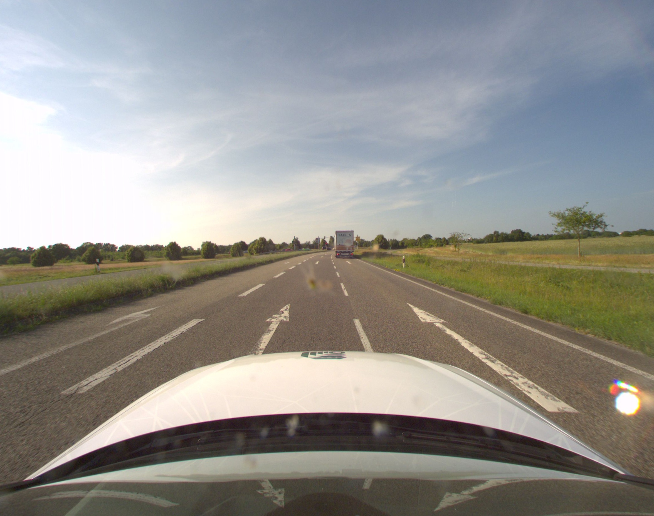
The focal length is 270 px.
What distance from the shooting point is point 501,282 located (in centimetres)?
1072

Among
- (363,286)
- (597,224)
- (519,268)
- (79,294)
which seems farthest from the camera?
(597,224)

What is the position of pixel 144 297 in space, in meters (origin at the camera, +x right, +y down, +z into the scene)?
(-6.03, 1.28, 8.75)

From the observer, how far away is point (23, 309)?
5.79 meters

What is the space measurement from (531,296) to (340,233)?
1202 inches

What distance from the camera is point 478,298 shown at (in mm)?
8154

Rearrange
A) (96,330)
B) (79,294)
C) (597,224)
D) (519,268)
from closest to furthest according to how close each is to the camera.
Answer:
1. (96,330)
2. (79,294)
3. (519,268)
4. (597,224)

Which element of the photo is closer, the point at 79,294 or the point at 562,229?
the point at 79,294

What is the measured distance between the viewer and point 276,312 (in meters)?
6.46

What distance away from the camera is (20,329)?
516cm

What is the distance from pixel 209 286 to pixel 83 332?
605 centimetres

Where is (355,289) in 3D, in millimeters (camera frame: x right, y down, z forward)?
(1015, 1122, 9799)

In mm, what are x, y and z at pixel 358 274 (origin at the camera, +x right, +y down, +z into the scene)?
(1804, 914, 15650)

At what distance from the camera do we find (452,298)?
815cm

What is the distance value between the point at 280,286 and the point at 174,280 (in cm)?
469

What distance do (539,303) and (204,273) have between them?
13817 mm

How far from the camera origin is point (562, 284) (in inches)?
438

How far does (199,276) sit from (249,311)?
8.30 metres

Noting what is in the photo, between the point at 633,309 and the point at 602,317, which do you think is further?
the point at 633,309

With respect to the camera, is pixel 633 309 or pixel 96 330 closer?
pixel 96 330

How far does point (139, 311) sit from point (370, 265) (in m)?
18.9

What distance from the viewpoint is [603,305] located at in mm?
6718

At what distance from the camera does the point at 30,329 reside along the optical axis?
17.0 feet
